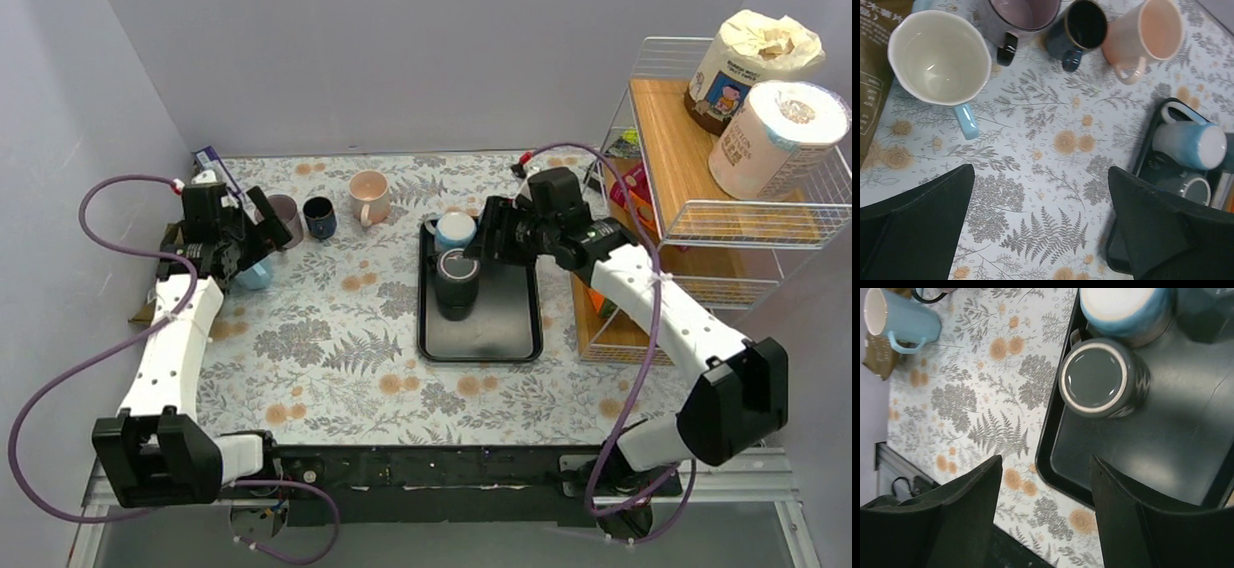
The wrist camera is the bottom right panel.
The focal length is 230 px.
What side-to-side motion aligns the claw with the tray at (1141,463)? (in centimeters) 12.5 cm to the right.
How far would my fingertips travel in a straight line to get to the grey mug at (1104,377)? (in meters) 0.124 m.
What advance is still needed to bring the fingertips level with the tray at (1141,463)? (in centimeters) 8.1 cm.
